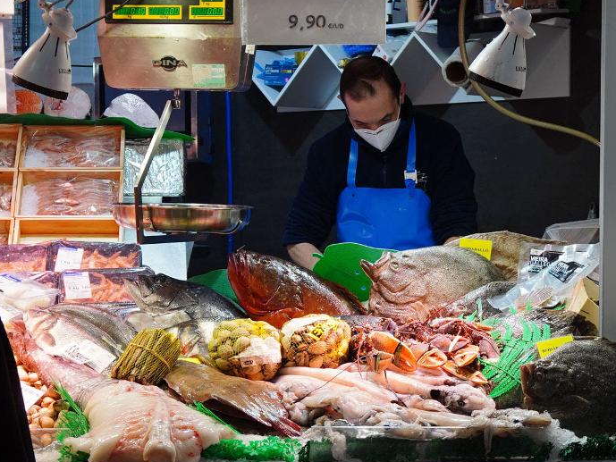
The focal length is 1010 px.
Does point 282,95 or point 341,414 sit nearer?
point 341,414

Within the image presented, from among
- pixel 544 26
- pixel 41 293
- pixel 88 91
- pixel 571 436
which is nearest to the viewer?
pixel 571 436

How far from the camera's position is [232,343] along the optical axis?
3.18 meters

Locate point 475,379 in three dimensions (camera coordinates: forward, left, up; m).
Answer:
(3.14, -0.52, -0.47)

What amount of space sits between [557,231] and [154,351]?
3.15 m

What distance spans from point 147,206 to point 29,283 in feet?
2.55

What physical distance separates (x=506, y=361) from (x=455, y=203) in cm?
160

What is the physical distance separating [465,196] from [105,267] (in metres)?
1.74

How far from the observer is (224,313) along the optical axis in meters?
3.54

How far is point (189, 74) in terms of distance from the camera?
410 centimetres

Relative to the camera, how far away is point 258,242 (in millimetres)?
8237

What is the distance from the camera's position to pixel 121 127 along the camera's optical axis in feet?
21.2

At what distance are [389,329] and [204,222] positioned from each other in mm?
725

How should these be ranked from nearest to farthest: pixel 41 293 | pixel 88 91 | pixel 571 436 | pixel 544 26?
pixel 571 436 < pixel 41 293 < pixel 544 26 < pixel 88 91

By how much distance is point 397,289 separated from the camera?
3674 mm

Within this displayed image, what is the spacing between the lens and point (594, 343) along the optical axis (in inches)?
116

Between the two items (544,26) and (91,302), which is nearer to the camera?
(91,302)

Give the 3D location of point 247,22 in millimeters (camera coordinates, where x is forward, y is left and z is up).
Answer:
(3443, 206, 706)

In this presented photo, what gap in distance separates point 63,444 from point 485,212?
5.43 m

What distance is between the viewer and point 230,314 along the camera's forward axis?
355cm

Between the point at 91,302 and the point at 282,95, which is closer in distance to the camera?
the point at 91,302

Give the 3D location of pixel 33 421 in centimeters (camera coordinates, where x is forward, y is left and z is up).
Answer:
(300, 82, -57)

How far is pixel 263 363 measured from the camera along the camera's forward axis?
10.3ft
